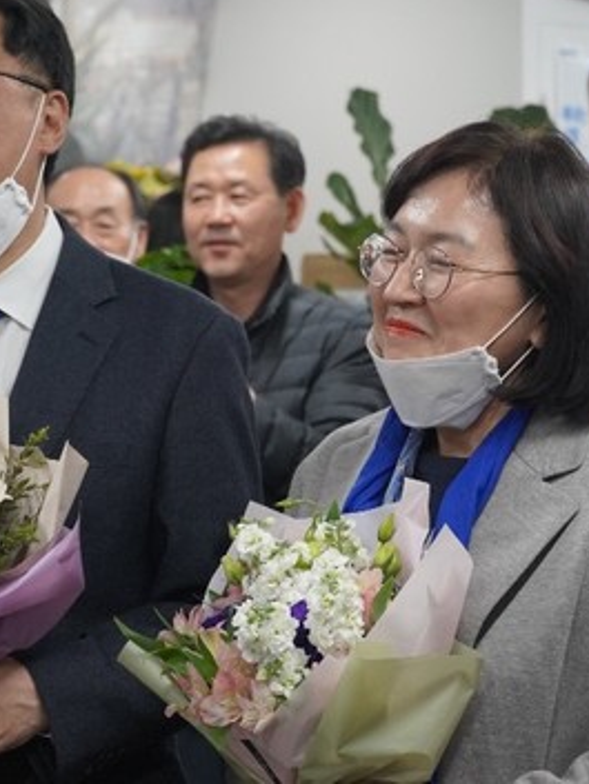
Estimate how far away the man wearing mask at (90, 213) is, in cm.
511.7
